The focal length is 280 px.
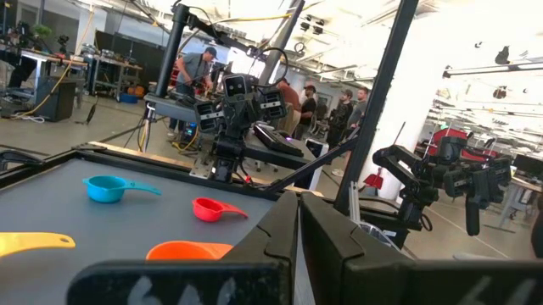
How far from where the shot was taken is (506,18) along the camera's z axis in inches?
133.68

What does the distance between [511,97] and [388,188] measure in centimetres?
238.7

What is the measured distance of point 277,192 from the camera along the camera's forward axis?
77.8cm

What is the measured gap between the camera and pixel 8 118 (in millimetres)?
3339

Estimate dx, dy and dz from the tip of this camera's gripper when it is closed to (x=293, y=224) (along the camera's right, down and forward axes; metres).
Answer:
(-0.005, 0.000, -0.035)

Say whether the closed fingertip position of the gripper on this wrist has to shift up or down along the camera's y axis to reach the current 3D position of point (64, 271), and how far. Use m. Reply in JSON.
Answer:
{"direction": "down", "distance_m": 0.122}

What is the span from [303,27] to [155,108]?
4.304 metres

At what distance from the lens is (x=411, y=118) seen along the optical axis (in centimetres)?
378.0

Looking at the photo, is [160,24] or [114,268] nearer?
[114,268]

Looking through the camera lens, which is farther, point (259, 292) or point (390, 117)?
point (390, 117)

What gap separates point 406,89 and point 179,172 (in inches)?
148.88

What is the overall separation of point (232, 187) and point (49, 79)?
4.215 meters

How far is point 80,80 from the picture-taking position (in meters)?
4.250

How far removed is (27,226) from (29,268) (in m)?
0.098

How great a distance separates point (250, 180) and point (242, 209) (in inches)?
6.25

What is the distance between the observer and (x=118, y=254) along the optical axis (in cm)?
38.3

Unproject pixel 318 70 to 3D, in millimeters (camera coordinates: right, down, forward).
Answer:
(794, -1505, 4881)

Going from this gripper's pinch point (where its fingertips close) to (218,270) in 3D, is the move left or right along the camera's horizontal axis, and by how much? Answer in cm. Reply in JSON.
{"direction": "left", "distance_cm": 1.7}

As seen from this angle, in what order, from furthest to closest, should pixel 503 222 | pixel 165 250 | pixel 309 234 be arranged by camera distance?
1. pixel 503 222
2. pixel 165 250
3. pixel 309 234

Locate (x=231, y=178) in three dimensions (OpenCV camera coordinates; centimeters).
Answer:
(-11.7, 6.3, 75.6)

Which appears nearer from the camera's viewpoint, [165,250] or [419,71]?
[165,250]

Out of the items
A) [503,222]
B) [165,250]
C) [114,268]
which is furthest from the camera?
[503,222]

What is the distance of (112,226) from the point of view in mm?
443

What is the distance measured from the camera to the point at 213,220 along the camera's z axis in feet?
1.801

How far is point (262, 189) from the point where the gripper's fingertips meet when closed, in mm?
660

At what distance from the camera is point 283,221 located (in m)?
0.077

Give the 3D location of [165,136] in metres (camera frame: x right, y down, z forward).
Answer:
(-1.691, -0.288, 4.260)
